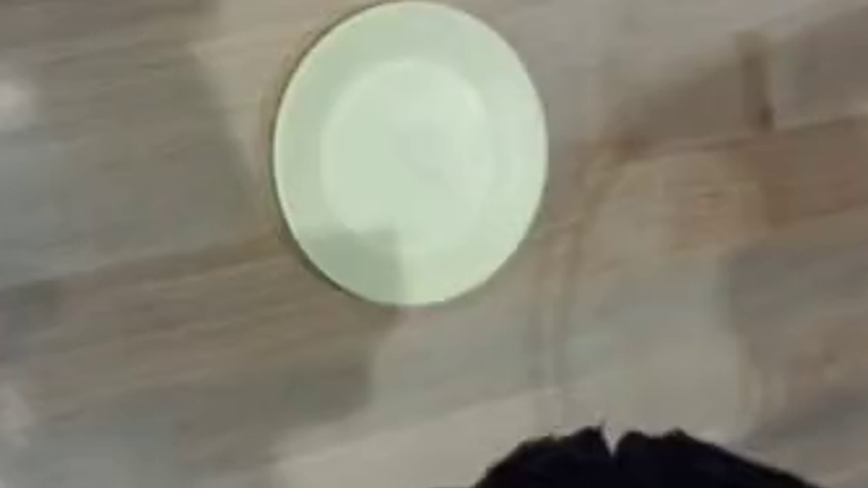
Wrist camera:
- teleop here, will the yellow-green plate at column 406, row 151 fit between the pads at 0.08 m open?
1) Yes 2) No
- 2)
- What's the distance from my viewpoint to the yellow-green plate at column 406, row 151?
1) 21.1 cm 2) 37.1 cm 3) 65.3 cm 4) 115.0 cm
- 2)
